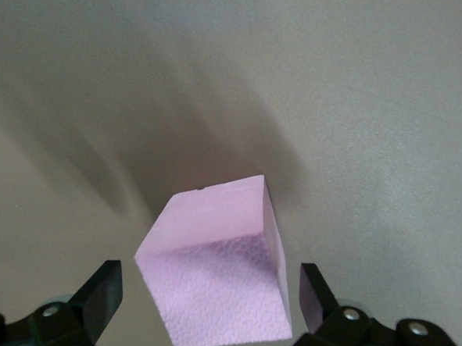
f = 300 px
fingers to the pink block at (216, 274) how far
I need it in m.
0.046 m.
